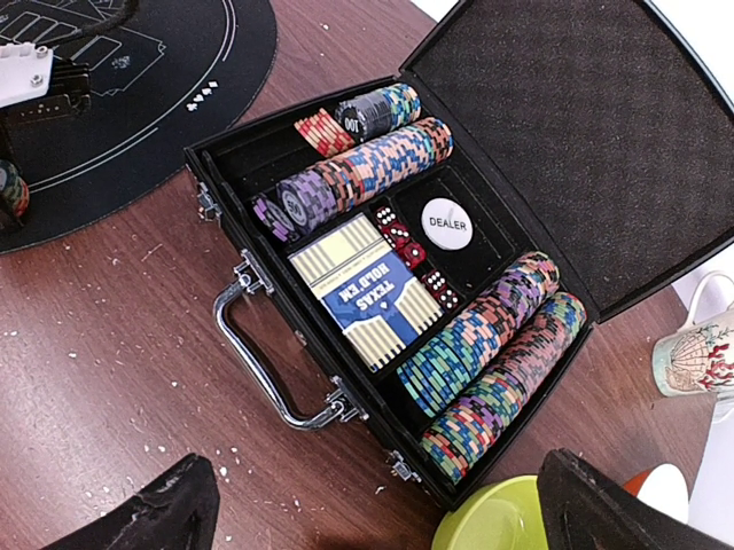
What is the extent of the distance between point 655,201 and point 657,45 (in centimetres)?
12.5

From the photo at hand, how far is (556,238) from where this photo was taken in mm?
314

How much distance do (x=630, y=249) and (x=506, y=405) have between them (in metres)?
0.174

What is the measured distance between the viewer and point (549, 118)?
0.918 ft

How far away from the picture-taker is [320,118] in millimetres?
275

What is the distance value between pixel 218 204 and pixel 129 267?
77 mm

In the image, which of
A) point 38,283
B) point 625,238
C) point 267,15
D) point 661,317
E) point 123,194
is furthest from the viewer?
point 661,317

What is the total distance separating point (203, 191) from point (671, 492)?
468 mm

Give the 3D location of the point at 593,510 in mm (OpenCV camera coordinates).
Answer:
(49, 53, 65)

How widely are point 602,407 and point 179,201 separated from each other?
0.414 m

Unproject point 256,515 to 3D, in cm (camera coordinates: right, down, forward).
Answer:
(-7.1, 15.0, 20.0)

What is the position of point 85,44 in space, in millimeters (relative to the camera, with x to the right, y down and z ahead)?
(-281, -223, 264)

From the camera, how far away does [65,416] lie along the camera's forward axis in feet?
0.583

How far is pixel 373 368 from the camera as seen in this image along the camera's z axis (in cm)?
23.0

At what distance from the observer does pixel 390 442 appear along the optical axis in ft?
0.710

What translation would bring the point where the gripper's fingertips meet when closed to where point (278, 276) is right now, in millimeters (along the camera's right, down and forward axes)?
(-57, -51, 134)

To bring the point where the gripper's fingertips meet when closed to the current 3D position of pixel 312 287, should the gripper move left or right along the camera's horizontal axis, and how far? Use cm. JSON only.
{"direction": "left", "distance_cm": 3.8}

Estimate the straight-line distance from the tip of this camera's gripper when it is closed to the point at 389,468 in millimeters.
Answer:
166

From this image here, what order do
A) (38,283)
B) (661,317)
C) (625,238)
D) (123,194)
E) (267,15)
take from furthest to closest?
1. (661,317)
2. (267,15)
3. (625,238)
4. (123,194)
5. (38,283)

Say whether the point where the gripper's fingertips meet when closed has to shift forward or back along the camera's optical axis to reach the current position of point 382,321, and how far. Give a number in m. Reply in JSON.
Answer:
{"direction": "forward", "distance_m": 0.151}

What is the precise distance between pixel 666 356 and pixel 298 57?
0.515 metres

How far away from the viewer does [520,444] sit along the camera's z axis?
0.279 metres

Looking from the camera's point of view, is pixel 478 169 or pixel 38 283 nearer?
pixel 38 283

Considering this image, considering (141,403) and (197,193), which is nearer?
(141,403)

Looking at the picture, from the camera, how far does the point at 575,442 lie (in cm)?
29.6

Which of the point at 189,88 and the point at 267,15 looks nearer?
the point at 189,88

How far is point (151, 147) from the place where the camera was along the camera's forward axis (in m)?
0.257
